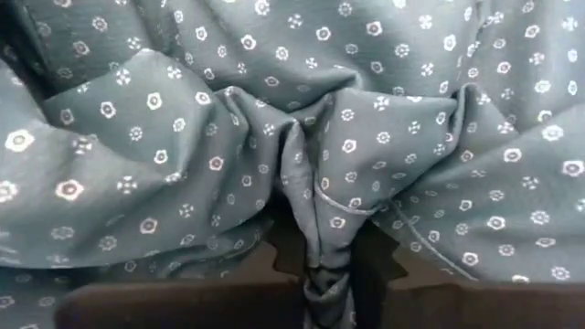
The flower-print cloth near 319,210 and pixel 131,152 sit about 0.054 m from each other.
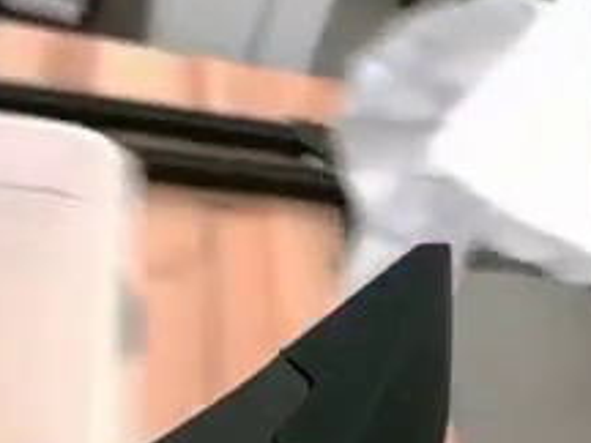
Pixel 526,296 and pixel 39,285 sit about 1.765 m from each other.
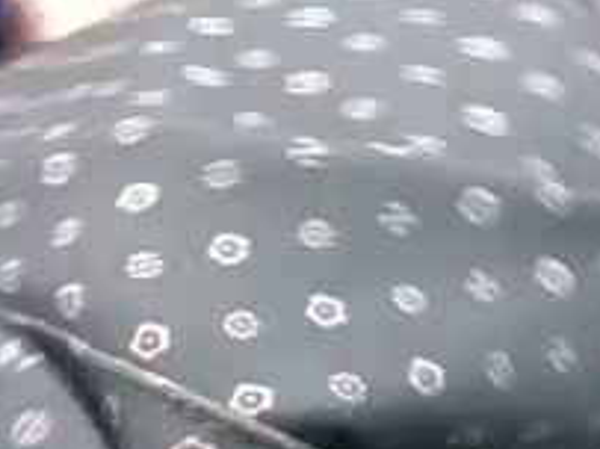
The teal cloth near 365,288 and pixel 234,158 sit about 0.017 m from each other.
